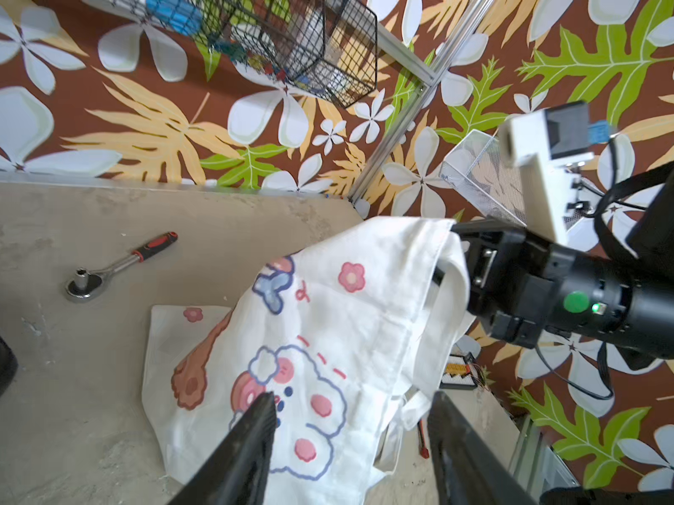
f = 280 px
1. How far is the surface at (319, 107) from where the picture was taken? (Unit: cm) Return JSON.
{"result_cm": 63.4}
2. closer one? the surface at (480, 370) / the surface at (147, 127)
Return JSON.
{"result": "surface at (147, 127)"}
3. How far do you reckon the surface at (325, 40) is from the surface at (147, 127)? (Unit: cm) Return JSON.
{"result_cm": 33.0}
